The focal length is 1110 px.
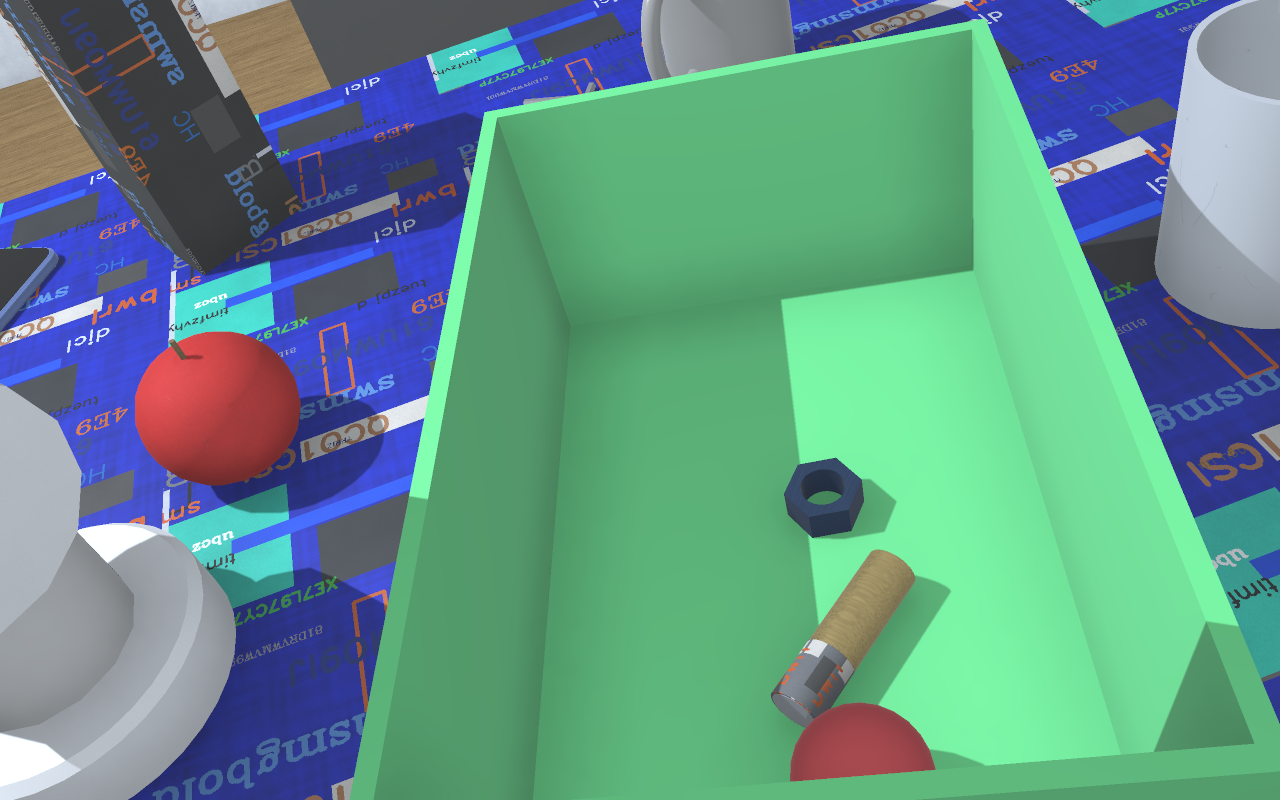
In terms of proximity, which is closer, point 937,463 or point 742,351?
point 937,463

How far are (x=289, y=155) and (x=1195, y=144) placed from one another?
526 millimetres

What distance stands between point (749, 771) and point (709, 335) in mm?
209

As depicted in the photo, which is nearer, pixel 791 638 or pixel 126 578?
pixel 791 638

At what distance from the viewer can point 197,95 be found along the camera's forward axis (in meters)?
0.589

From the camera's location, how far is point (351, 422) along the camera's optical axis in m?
0.523

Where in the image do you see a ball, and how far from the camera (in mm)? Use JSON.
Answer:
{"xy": [858, 744], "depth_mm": 316}

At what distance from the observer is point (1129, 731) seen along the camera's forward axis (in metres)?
0.325

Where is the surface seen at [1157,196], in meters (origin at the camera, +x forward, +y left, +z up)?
(0.511, -0.239, 0.094)

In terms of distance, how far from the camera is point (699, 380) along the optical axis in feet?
1.602

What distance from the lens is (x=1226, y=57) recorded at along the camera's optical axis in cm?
43.6

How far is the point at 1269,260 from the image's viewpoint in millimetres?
421

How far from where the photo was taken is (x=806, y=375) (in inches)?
18.77

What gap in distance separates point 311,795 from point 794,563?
0.193 meters

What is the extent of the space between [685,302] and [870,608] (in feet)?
0.641

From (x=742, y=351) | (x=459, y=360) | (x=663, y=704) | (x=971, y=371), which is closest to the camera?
(x=459, y=360)

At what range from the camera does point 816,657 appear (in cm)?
36.4

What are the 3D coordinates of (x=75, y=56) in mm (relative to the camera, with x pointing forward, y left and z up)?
(539, 275, 167)
